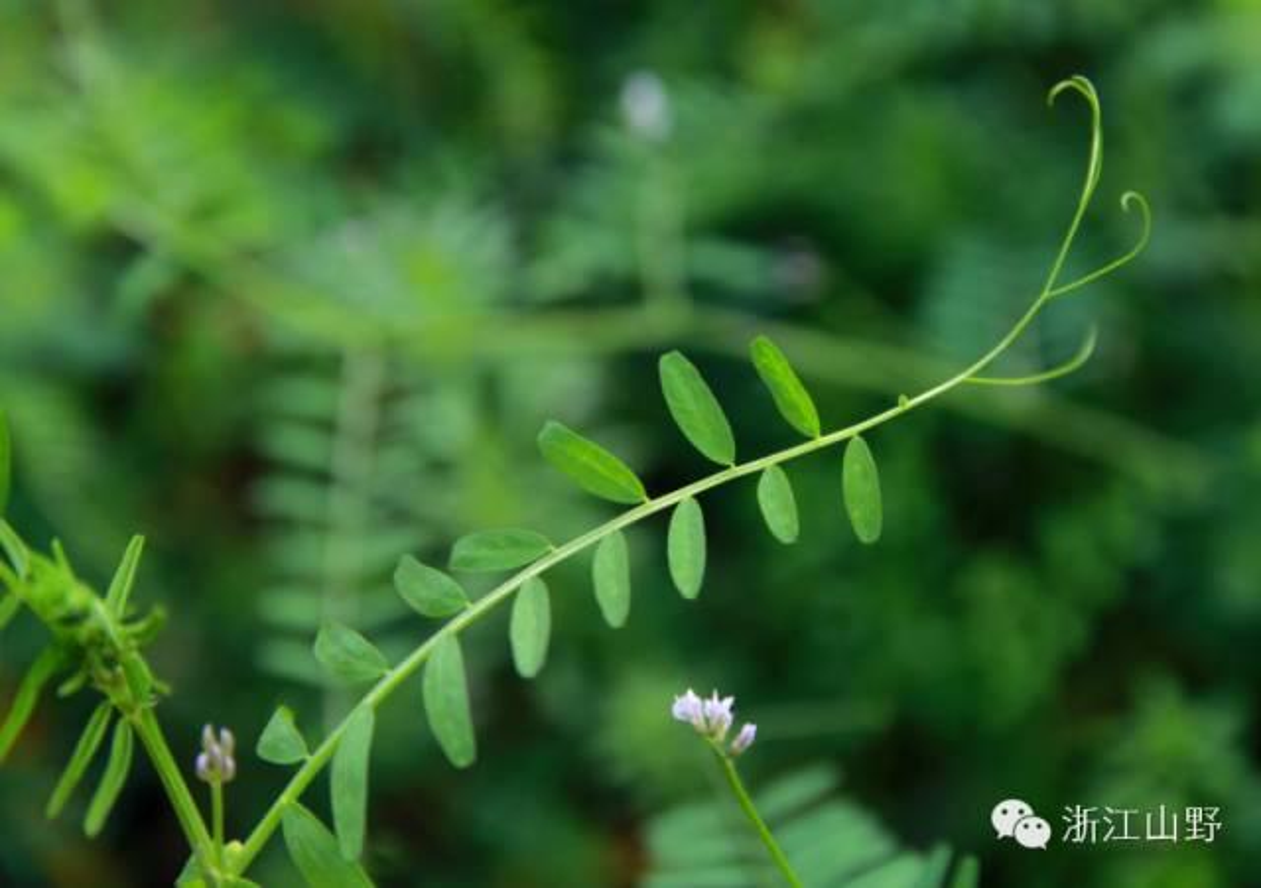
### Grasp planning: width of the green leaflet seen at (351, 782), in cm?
About 0.3 cm across.

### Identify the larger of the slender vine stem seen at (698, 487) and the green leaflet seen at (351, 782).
The slender vine stem, by longest dimension.

